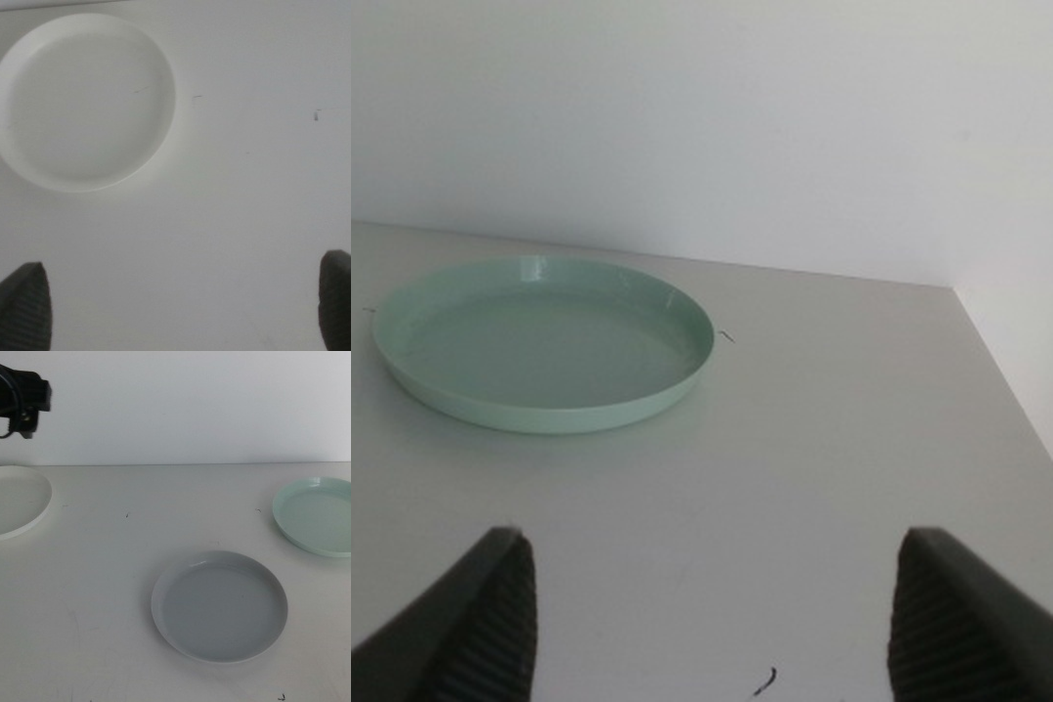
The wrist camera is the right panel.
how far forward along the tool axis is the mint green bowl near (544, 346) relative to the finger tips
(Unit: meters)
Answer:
0.366 meters
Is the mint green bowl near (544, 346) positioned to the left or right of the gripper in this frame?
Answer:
left
